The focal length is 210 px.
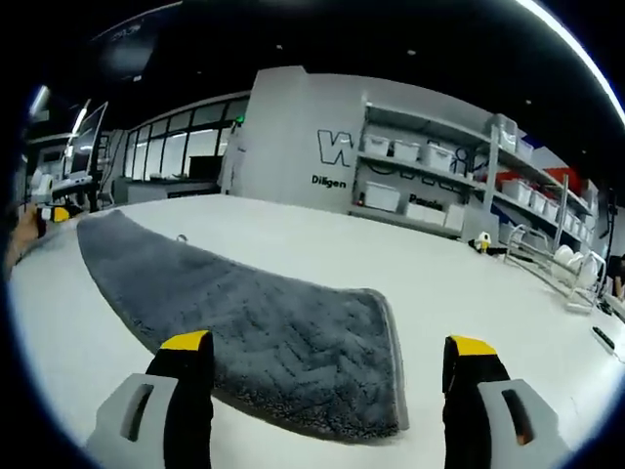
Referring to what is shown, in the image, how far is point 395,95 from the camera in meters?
2.130

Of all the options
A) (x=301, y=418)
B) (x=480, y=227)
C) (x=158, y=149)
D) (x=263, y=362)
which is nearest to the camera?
(x=301, y=418)

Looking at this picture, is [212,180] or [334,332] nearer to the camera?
[334,332]

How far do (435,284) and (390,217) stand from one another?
187.1 cm

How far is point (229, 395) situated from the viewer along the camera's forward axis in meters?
0.091

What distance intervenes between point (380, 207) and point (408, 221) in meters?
0.351

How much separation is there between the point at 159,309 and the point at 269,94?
3152 millimetres

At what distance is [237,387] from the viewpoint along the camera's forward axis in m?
0.097

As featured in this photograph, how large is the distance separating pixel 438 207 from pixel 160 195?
340.8 cm

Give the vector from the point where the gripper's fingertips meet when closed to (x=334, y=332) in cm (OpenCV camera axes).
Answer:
(-0.3, 2.1, 3.9)

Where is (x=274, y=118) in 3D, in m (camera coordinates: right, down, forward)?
(-0.690, -1.724, 2.427)

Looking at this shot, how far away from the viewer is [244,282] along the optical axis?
0.734ft

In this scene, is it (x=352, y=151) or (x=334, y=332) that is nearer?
(x=334, y=332)

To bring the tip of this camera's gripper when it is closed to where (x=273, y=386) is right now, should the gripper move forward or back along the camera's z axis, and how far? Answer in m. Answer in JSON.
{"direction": "back", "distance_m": 0.024}

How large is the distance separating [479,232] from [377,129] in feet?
5.658

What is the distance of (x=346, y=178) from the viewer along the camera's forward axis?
2.577 metres

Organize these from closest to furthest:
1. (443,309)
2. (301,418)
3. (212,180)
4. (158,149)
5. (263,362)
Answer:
(301,418) → (263,362) → (443,309) → (212,180) → (158,149)

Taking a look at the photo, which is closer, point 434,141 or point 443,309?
point 443,309

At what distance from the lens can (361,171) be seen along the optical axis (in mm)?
2492

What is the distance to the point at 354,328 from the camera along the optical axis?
175 millimetres

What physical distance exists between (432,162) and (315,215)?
5.265 feet

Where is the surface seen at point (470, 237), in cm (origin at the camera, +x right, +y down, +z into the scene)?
(131.7, -5.1, 154.4)

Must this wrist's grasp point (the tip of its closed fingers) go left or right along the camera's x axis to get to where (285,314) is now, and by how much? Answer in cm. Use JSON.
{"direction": "left", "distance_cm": 4.8}

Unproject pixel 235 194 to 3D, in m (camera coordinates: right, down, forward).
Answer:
(-1.274, -0.696, 2.719)

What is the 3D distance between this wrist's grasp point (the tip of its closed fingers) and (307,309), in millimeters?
76

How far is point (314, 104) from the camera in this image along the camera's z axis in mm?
2367

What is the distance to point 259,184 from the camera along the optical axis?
269.1 cm
